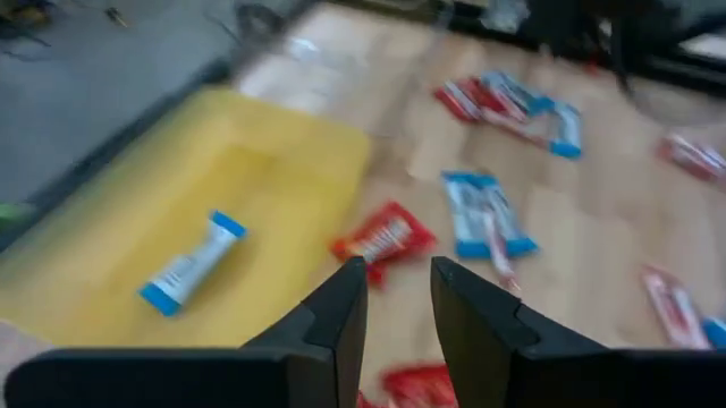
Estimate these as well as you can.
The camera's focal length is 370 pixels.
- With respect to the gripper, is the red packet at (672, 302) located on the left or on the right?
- Right, that's it.
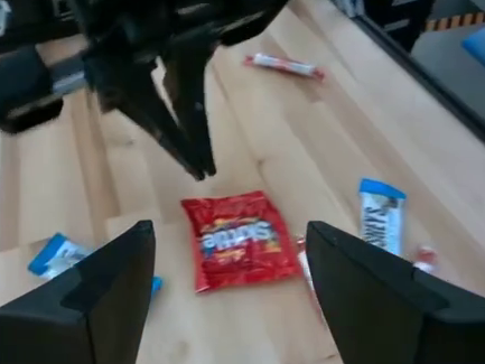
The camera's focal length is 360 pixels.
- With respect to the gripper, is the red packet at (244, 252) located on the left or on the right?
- Right, that's it.
